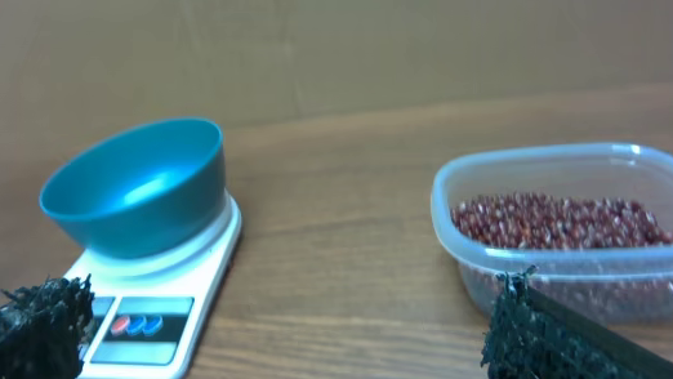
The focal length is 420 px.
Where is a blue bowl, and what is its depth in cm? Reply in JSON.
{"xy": [121, 174], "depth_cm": 44.3}
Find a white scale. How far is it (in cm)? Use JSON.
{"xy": [156, 290], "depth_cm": 34.1}
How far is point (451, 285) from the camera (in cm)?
31.2
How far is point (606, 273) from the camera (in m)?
0.219
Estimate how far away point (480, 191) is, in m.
0.327
